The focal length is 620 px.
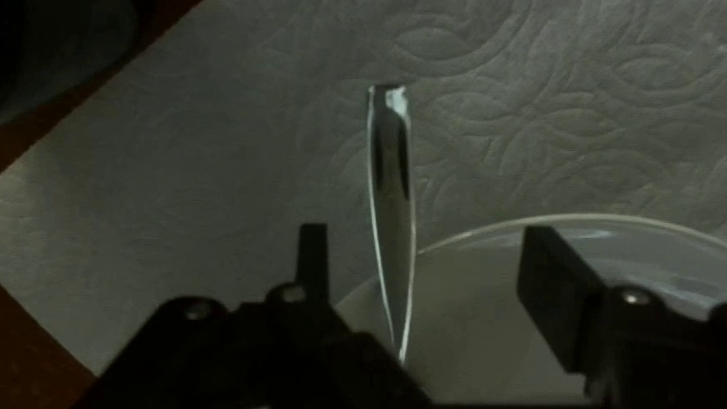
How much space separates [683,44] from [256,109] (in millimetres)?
144

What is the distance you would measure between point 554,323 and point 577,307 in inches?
0.57

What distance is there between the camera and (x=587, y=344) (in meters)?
0.138

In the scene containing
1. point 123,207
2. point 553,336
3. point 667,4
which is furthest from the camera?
point 123,207

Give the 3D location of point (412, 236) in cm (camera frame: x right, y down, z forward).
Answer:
(1.6, 1.1, 21.3)

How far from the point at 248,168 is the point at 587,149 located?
121mm

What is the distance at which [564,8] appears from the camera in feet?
0.679

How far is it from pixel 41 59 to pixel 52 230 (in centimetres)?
12.1

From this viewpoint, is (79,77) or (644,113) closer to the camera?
(79,77)

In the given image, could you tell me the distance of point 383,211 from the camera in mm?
209

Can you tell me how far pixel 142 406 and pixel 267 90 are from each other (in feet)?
0.471

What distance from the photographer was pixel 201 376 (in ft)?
0.349

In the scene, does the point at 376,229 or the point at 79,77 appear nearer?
the point at 79,77

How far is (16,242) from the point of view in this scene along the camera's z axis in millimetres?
232

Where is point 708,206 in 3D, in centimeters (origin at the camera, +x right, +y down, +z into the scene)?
(12.5, 0.1, 23.5)

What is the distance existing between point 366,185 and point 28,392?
0.180 m

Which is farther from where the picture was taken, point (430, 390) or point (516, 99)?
point (430, 390)

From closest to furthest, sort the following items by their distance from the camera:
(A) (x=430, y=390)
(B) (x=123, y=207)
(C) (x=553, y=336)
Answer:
(C) (x=553, y=336)
(B) (x=123, y=207)
(A) (x=430, y=390)

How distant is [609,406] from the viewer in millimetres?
98

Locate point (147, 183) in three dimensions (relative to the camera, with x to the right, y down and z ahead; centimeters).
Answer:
(-8.1, -0.8, 22.6)

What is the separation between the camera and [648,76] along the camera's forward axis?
0.215 m

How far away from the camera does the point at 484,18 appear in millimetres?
208

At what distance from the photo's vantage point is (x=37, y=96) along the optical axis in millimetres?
142
